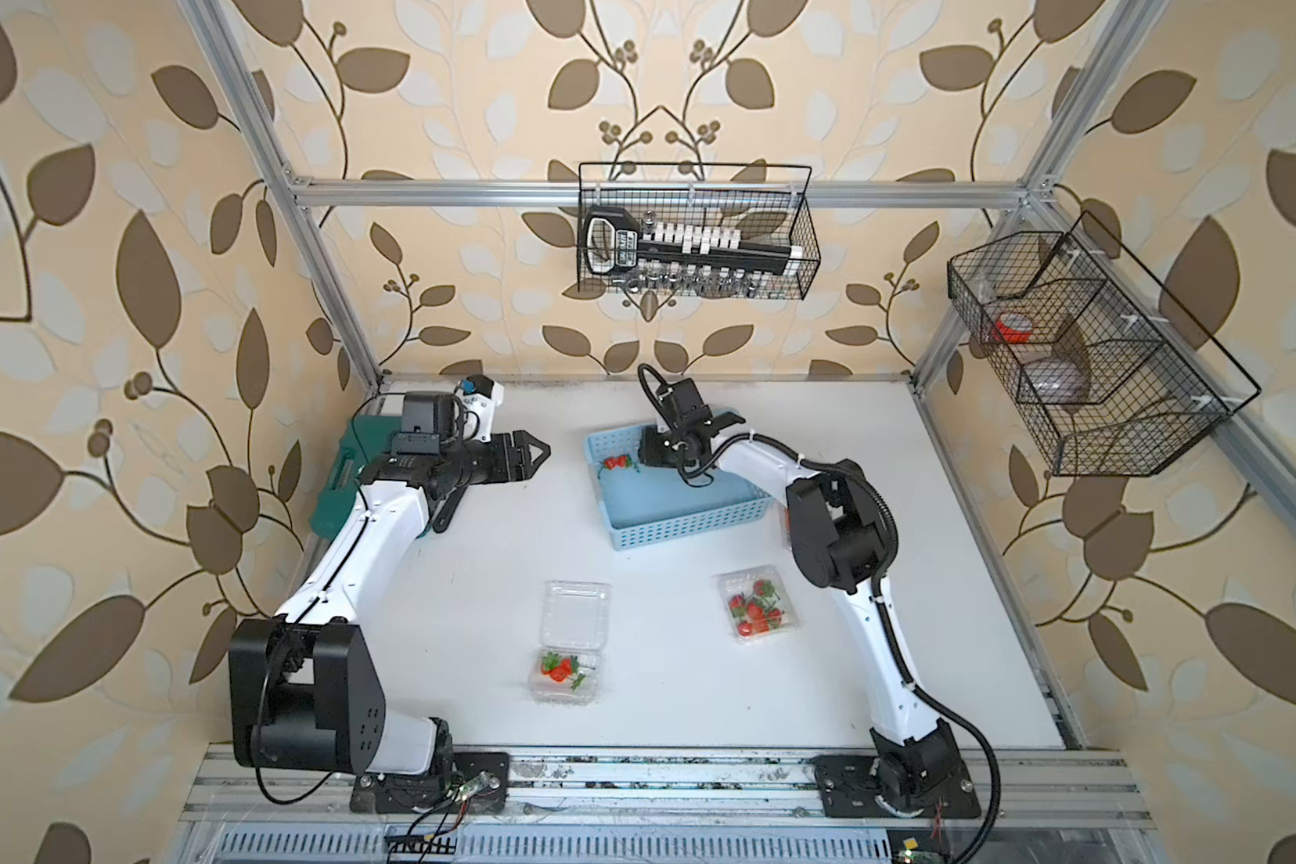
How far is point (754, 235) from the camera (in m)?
0.984
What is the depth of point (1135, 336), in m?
0.726
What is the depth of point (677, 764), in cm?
77.8
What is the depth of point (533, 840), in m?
0.722
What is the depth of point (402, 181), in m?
0.943
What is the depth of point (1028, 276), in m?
0.887
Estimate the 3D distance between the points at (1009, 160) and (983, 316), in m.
0.310
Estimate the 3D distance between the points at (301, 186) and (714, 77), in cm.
66.6
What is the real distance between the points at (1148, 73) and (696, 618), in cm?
96.1
